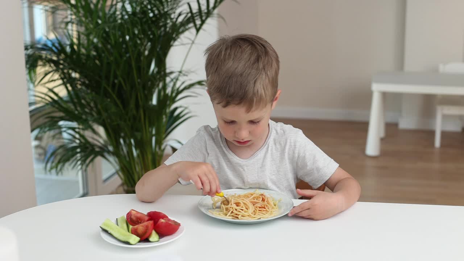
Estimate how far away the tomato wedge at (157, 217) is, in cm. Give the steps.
Endpoints: (146, 214), (168, 217)
Real size ≈ 4.8 cm
Apparent size = sqrt((168 - 146)^2 + (217 - 214)^2) = 22 px
Focal length ≈ 510 px
Distance from the camera = focal length * real size / apparent size = 510 * 4.8 / 22 = 111.3 cm
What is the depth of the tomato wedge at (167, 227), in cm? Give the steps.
Endpoints: (154, 225), (180, 225)
Real size ≈ 5.6 cm
Apparent size = 180 - 154 = 26 px
Distance from the camera = focal length * real size / apparent size = 510 * 5.6 / 26 = 109.8 cm
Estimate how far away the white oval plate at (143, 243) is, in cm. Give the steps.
Endpoints: (100, 236), (183, 232)
Real size ≈ 17.1 cm
Apparent size = sqrt((183 - 100)^2 + (236 - 232)^2) = 83 px
Distance from the camera = focal length * real size / apparent size = 510 * 17.1 / 83 = 105.1 cm
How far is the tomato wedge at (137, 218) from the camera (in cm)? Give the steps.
Endpoints: (127, 212), (148, 220)
Real size ≈ 4.9 cm
Apparent size = sqrt((148 - 127)^2 + (220 - 212)^2) = 22 px
Distance from the camera = focal length * real size / apparent size = 510 * 4.9 / 22 = 113.6 cm
